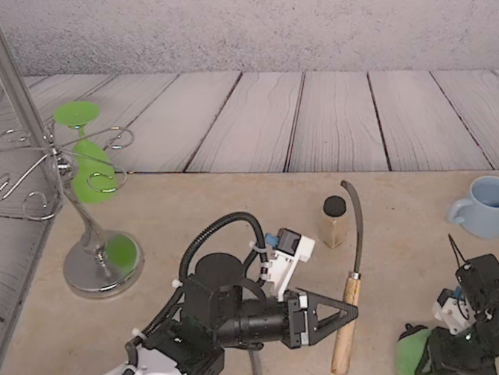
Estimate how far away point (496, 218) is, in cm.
112.8
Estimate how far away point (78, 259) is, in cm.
106.7
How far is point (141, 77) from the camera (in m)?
1.090
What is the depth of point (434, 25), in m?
1.012
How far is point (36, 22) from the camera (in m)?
0.995
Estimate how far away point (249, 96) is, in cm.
112.0
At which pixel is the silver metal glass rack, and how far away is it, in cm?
(99, 263), 107.0 cm
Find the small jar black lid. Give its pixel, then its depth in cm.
(332, 212), 105.1 cm
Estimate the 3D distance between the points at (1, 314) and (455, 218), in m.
0.885
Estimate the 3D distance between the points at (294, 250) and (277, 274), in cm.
3.8
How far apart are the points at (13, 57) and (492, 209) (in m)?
0.950
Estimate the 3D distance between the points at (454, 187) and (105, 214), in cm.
75.1
